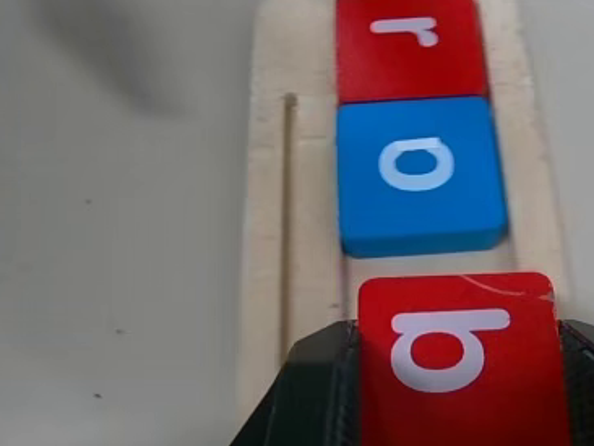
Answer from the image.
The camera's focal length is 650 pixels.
If the blue tile at (416, 161) were knocked straight sideways toward the farther of the photo's left and right edges, which edge would it head for, right or left?

Left.

Suppose the image is rotated 180 degrees. Which of the red letter block at (463, 390) or the blue tile at (416, 161) would end up nearer the top edge?

The red letter block.

